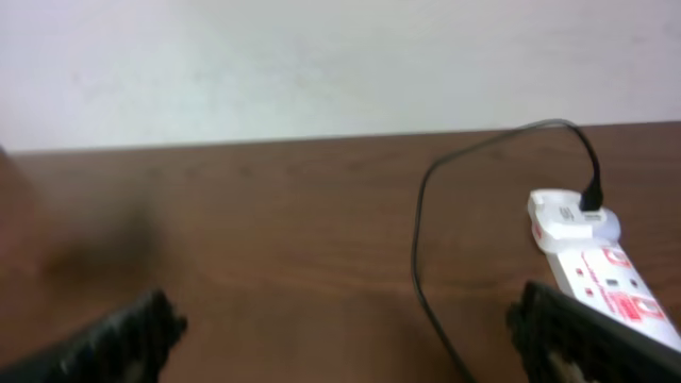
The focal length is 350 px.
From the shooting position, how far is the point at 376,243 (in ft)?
1.41

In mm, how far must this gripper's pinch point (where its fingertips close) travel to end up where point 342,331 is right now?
272

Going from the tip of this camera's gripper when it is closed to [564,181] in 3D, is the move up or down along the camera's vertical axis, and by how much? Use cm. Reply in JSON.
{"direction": "up", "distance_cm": 4.6}

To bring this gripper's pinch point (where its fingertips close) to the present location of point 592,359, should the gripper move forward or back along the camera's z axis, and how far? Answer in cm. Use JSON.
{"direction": "back", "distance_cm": 2.5}

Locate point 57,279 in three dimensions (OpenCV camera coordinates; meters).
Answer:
(-0.390, 0.125, 0.478)

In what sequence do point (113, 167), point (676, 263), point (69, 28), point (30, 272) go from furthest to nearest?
1. point (113, 167)
2. point (69, 28)
3. point (30, 272)
4. point (676, 263)

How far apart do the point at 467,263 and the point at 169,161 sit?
23.81 inches

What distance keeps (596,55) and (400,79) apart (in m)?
0.29

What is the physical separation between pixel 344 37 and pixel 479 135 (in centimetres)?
27.7

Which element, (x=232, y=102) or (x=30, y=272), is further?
(x=232, y=102)

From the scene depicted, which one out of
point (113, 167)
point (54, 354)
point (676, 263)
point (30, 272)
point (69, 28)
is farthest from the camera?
point (113, 167)

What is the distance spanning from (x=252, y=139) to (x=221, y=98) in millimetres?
99

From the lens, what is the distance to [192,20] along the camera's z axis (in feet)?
1.89

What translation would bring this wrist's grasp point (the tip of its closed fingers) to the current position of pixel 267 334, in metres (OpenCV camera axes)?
(-0.072, 0.115, 0.261)

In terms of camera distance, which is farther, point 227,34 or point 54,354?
point 227,34

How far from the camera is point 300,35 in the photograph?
1.844 feet

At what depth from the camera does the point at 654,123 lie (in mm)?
525

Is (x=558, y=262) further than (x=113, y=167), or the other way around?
(x=113, y=167)

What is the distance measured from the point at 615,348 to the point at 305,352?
31.0 cm

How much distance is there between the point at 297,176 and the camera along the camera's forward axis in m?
0.58

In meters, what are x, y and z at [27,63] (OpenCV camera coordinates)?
(-0.616, -0.251, 0.680)

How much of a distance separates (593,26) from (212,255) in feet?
2.04

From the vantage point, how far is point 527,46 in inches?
20.36

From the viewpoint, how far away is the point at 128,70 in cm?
65.1

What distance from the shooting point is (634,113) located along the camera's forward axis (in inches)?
21.71

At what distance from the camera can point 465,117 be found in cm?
60.2

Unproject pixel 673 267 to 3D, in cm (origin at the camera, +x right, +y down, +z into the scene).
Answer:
(33.2, 7.7, 33.9)
